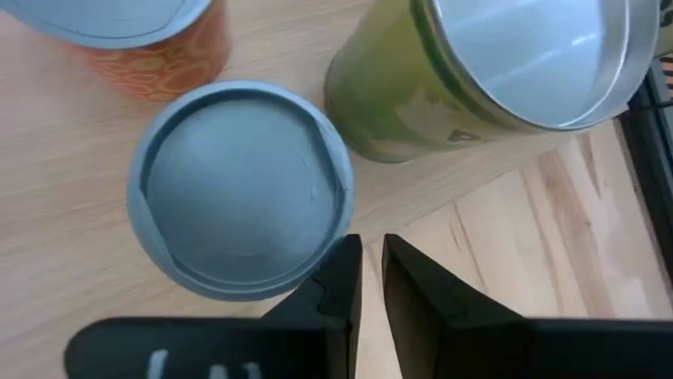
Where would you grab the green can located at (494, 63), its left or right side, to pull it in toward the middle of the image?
left
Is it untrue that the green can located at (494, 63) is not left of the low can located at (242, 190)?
no
